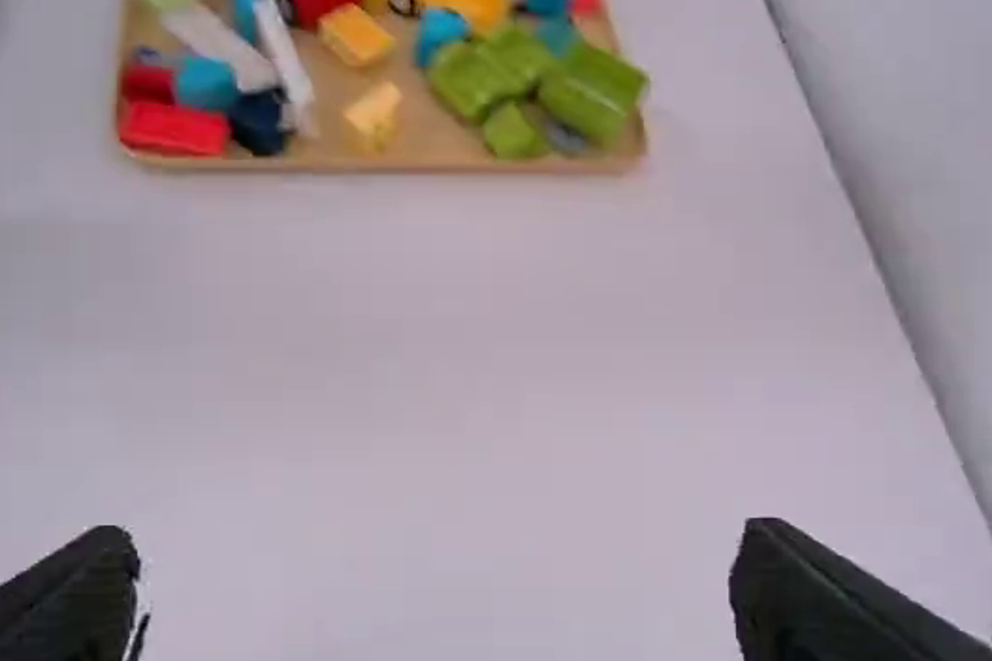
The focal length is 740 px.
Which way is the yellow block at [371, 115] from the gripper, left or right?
Left.
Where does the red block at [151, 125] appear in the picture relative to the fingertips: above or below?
Above.
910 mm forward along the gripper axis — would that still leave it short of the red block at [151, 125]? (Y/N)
N.
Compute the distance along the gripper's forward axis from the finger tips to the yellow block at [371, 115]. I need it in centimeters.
42.2 cm.
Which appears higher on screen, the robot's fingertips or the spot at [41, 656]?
The robot's fingertips.
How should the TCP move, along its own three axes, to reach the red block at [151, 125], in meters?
Left 0.186 m; down 0.037 m; forward 0.403 m.
